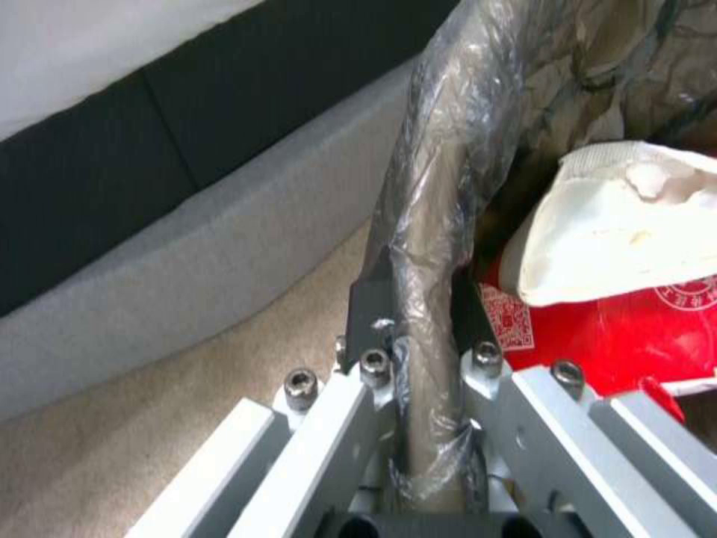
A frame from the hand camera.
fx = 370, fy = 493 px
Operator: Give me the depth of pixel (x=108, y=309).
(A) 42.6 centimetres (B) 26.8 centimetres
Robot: A
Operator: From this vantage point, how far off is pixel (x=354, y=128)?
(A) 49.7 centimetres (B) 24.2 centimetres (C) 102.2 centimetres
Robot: A
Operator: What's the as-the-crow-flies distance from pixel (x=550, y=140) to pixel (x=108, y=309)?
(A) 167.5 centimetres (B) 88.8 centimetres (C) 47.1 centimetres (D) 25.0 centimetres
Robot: C
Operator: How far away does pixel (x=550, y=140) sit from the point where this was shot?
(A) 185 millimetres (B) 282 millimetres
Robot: A
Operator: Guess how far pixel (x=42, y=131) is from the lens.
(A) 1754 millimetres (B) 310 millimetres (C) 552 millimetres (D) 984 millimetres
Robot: B
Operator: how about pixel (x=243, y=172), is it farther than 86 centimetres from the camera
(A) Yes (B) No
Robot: B
